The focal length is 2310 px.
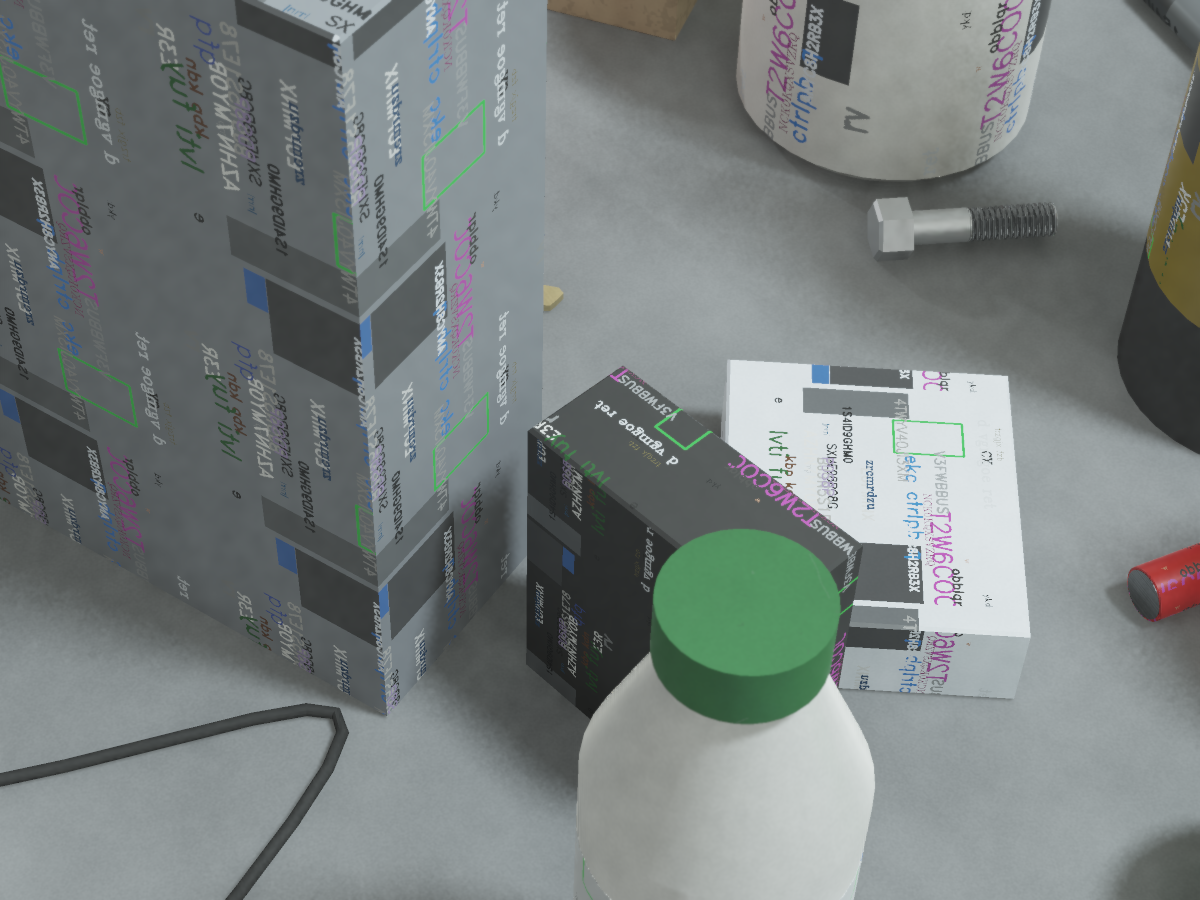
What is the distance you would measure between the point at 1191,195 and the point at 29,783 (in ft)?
1.021

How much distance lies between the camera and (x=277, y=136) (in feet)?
1.391

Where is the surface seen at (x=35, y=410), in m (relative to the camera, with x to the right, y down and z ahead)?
(-0.133, -0.009, 0.545)

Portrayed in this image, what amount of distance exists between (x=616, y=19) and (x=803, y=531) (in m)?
0.290

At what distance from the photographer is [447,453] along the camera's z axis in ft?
1.671

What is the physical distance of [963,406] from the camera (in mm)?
582

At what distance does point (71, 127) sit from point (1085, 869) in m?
0.274

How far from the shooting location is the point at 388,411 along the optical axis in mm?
475

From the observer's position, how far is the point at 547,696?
1.805 feet

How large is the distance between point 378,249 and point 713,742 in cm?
12.4

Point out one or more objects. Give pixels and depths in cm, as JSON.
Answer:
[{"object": "bolt", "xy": [951, 225], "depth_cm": 64.9}]

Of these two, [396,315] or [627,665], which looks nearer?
[396,315]

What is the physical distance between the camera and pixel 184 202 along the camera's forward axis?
17.89 inches

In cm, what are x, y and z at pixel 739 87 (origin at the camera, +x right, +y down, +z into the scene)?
(4.2, -10.9, 69.2)

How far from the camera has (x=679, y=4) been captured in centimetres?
71.1

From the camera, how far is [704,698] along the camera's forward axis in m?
0.367

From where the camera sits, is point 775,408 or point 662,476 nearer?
point 662,476

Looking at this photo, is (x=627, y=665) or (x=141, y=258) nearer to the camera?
(x=141, y=258)
